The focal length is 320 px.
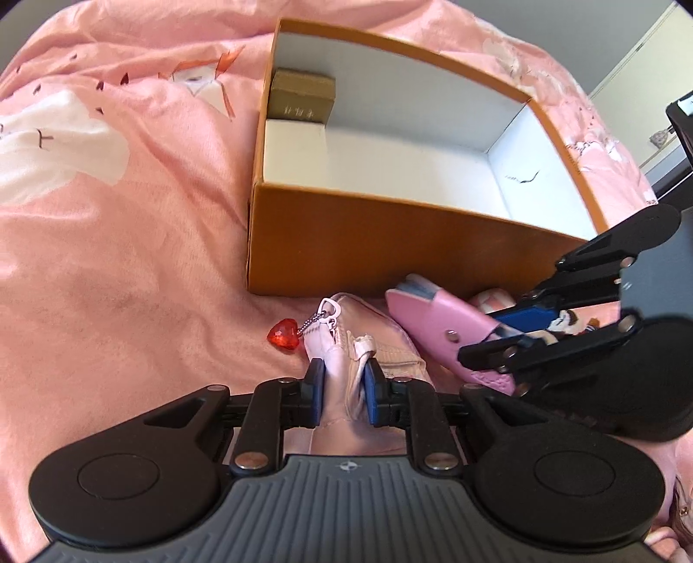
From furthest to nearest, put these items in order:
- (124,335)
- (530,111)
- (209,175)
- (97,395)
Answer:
(530,111) > (209,175) > (124,335) > (97,395)

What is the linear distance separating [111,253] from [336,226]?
0.380 feet

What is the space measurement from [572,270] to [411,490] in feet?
0.58

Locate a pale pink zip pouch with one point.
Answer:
[381,342]

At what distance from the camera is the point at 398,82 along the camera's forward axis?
0.878ft

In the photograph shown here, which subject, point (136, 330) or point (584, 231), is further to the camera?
point (584, 231)

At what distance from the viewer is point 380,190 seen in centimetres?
28.4

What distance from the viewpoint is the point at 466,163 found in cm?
34.5

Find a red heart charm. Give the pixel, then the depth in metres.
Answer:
[284, 336], 0.193 metres

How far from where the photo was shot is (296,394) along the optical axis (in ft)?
0.33

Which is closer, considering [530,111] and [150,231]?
[150,231]

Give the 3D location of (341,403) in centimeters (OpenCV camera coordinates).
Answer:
(-0.3, 4.7, 12.5)

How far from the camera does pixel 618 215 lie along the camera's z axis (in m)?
0.29

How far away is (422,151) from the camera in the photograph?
328 mm

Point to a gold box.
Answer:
(303, 98)

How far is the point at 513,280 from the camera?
232mm

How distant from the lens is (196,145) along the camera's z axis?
216mm

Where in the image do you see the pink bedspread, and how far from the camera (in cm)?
(108,217), 13.6 cm

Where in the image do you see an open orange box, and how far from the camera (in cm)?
[390, 243], 16.7 cm

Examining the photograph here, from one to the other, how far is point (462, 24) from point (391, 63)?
321 mm

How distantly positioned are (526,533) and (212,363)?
16.1 cm

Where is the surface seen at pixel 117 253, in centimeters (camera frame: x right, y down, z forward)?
(-11.8, -1.8, 13.3)
